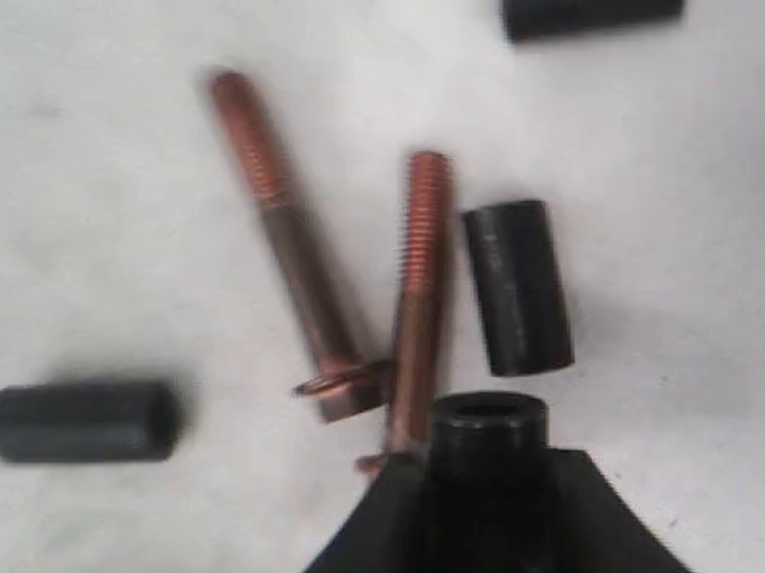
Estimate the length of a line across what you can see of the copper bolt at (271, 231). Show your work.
Physical span ≈ 6.2 cm
Edges: (222, 126), (357, 414)
Span in the image = √((357 - 222)² + (414 - 126)²) = 318 px
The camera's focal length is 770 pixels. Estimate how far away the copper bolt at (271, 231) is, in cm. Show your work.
Depth = focal length · physical span / span in the image = 770 · 6.2 / 318 = 15.0 cm
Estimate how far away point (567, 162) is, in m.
0.147
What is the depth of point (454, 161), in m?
0.149
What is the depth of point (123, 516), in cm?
16.6
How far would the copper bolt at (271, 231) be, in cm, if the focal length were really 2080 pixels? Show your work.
Depth = focal length · physical span / span in the image = 2080 · 6.2 / 318 = 40.6 cm
